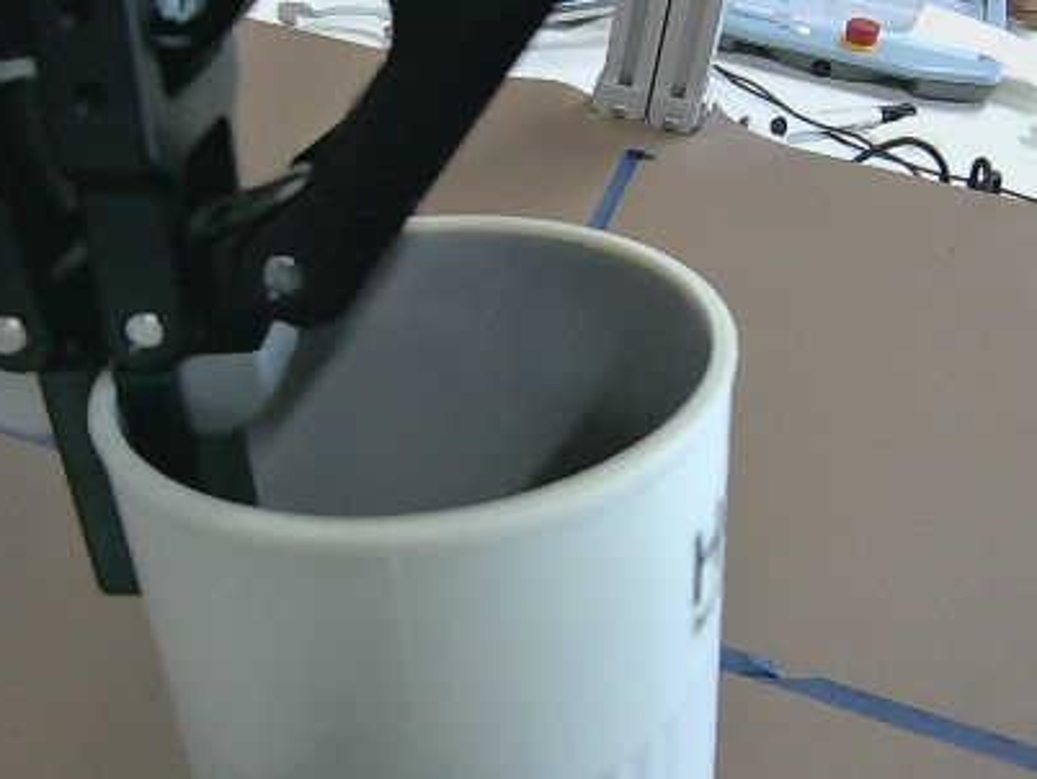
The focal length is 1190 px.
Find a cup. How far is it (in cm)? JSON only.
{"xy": [442, 656], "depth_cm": 13.9}
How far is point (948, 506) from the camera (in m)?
0.495
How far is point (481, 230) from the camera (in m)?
0.190
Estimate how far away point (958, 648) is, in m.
0.436
